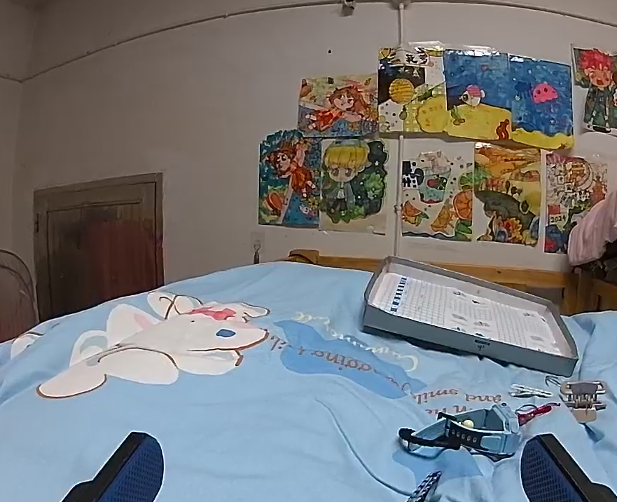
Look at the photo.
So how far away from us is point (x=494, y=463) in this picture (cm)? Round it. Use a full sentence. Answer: The distance between the lens and point (x=494, y=463) is 32 cm.
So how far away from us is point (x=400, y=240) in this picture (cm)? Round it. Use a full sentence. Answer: The distance between the lens and point (x=400, y=240) is 159 cm.
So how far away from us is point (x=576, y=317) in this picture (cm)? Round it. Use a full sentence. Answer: The distance between the lens and point (x=576, y=317) is 78 cm.
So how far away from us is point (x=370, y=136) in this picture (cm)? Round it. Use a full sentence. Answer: The distance between the lens and point (x=370, y=136) is 159 cm.
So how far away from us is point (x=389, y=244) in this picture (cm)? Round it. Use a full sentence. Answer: The distance between the lens and point (x=389, y=244) is 160 cm.
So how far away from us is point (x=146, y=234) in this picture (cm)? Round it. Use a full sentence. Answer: The distance between the lens and point (x=146, y=234) is 190 cm.
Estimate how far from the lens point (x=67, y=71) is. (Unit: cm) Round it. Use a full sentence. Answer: Seen from the camera, point (x=67, y=71) lies at a depth of 201 cm.
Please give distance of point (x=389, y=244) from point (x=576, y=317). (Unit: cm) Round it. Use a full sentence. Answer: The straight-line distance between point (x=389, y=244) and point (x=576, y=317) is 87 cm.
